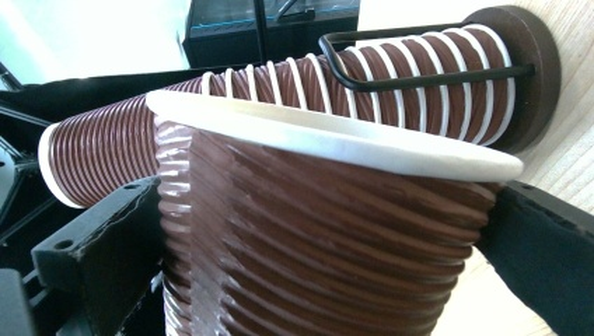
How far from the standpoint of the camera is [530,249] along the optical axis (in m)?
0.070

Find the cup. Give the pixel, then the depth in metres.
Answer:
(315, 245), 0.055 metres

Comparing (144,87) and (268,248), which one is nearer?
(268,248)

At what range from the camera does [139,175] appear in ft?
0.607

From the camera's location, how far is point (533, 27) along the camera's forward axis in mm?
177

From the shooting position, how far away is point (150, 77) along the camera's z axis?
1.256m

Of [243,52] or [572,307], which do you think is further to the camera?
[243,52]

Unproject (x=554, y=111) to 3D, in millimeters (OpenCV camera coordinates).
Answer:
(154, -34, 181)

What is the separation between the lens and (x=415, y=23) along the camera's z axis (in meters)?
0.320

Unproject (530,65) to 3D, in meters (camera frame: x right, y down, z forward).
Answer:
(0.137, -0.060, 0.176)

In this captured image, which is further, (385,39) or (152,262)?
(385,39)

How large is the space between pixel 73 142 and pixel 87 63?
278.9cm

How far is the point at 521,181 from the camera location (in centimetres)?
21.2

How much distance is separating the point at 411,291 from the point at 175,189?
53mm

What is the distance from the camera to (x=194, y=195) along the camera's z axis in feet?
0.203

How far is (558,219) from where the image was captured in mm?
65

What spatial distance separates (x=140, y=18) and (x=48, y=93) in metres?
1.819

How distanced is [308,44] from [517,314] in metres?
1.373
